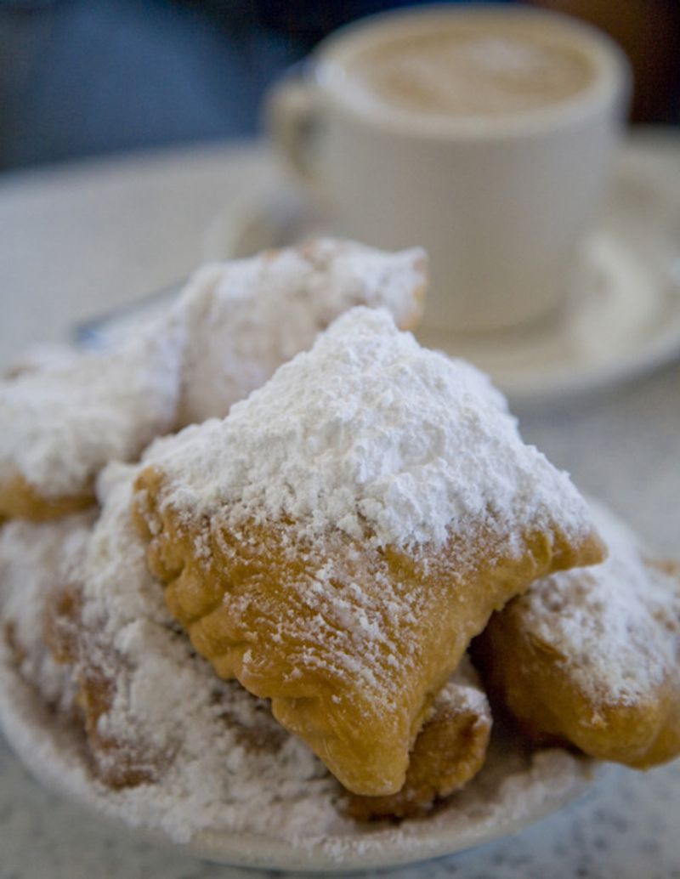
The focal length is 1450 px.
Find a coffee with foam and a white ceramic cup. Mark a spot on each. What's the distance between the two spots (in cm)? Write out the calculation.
Coffee with foam: pixel (473, 70), depth ≈ 43.3 cm
White ceramic cup: pixel (460, 167), depth ≈ 39.4 cm
Difference across the image ≈ 3.7 cm
Depth difference = 43.3 - 39.4 = 3.9 cm
Distance = √(difference across the image² + depth difference²) = √(3.7² + 3.9²) = 5.4 cm
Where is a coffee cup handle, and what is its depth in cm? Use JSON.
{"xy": [294, 124], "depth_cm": 45.4}
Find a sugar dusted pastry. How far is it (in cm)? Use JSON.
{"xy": [356, 536], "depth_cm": 24.7}
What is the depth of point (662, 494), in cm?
37.8
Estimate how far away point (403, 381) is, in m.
0.26
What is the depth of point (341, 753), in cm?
24.0
